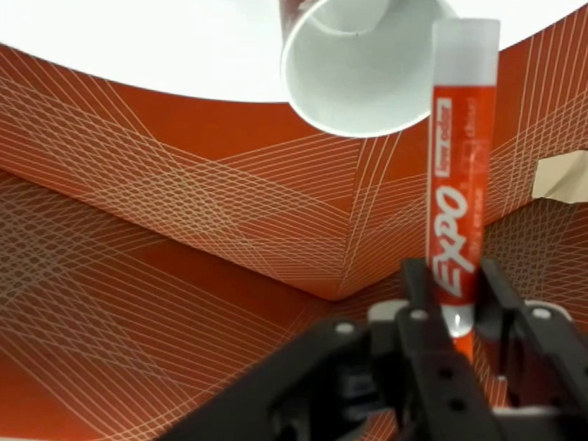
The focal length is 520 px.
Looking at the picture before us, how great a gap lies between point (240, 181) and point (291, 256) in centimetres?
27.2

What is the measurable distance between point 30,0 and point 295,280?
943 mm

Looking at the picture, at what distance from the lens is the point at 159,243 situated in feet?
3.241

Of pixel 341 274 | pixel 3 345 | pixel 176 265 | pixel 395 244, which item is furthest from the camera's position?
pixel 341 274

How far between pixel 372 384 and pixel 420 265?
0.164ft

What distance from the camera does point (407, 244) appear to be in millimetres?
1113

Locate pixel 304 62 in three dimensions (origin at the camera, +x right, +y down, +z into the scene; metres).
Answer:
(0.006, -0.086, 0.286)

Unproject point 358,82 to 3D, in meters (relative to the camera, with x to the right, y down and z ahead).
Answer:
(0.038, -0.080, 0.302)

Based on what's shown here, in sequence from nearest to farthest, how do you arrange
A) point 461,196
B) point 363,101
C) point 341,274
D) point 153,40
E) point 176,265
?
point 461,196 < point 363,101 < point 153,40 < point 176,265 < point 341,274

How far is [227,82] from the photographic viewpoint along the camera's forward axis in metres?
0.360

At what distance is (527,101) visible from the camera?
2.557 feet

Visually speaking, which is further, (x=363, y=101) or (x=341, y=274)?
(x=341, y=274)

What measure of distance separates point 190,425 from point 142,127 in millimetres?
731

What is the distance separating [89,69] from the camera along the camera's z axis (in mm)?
339

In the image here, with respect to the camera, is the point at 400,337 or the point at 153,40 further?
the point at 153,40

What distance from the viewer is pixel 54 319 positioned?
2.714ft

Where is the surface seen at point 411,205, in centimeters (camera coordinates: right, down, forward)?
(22.7, -2.9, 98.9)

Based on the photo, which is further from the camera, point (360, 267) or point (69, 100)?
point (360, 267)

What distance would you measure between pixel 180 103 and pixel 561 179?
687mm

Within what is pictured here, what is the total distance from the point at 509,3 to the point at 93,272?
0.756 metres

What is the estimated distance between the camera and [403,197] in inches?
37.84

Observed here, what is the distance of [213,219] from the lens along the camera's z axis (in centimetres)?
97.0

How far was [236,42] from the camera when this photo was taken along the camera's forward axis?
337mm
